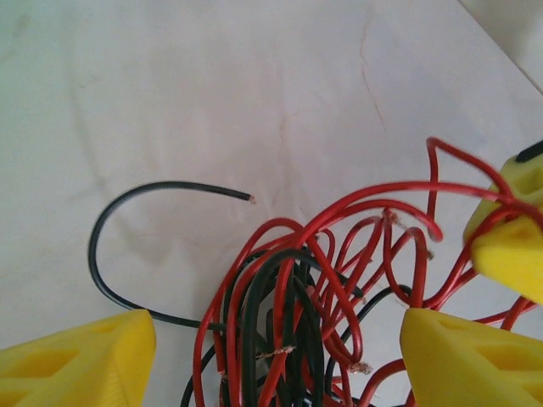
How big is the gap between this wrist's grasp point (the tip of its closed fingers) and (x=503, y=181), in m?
0.09

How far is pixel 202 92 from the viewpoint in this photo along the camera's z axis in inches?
8.74

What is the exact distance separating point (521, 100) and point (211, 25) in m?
0.41

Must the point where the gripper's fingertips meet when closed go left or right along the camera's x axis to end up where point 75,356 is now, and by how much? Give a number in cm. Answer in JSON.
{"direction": "left", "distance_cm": 4.3}

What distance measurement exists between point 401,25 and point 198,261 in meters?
0.35

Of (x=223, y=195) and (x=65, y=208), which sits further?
(x=223, y=195)

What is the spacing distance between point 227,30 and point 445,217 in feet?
0.75

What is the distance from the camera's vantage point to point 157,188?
18.4cm

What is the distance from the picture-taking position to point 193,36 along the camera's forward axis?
238mm

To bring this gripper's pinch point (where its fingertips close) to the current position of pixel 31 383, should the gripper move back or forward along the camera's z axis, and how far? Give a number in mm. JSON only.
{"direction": "back", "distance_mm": 35}

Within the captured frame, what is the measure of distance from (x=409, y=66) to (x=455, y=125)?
0.08 metres

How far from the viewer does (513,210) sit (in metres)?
0.10

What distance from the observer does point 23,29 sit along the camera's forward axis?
0.617ft

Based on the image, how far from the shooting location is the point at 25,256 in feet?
0.48

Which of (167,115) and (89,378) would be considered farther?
(167,115)

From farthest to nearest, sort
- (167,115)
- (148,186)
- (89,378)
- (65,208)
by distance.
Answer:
(167,115), (148,186), (65,208), (89,378)

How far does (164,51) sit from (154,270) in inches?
5.81

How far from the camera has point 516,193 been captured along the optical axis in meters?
0.12

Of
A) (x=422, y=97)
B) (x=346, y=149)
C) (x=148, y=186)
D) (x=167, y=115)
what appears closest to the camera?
(x=148, y=186)

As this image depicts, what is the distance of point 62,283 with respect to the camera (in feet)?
0.49

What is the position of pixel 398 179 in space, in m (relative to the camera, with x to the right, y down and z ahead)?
(0.102, -0.019, 0.268)

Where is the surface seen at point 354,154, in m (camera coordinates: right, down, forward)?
(0.063, -0.037, 0.258)

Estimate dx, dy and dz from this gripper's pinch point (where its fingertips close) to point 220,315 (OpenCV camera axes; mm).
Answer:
(-27, 22, 73)

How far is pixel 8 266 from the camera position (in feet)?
0.47

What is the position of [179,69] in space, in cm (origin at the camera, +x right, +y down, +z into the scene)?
(-6.2, -8.9, 22.2)

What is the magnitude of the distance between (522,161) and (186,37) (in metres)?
0.22

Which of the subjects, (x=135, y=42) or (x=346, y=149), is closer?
(x=135, y=42)
